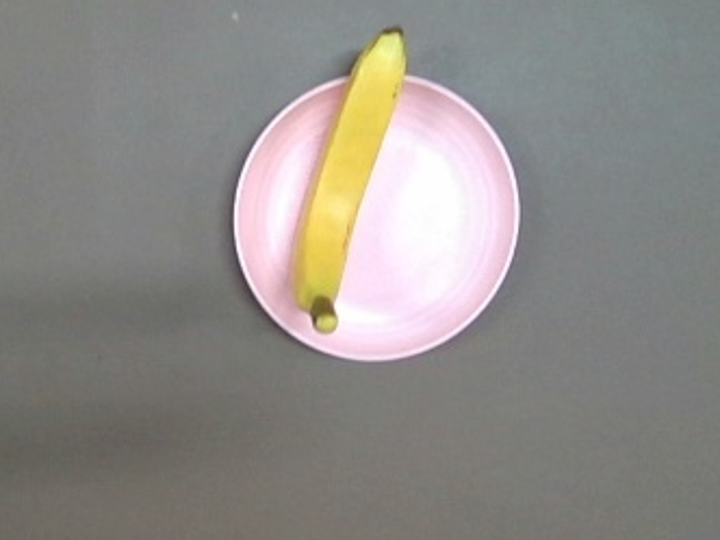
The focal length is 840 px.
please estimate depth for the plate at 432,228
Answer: Estimated at 61 cm.
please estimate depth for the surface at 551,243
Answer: Estimated at 63 cm.
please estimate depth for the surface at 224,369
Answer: Estimated at 61 cm.
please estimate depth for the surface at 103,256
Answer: Estimated at 59 cm.
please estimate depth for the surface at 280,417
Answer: Estimated at 62 cm.
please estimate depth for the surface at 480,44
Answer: Estimated at 61 cm.
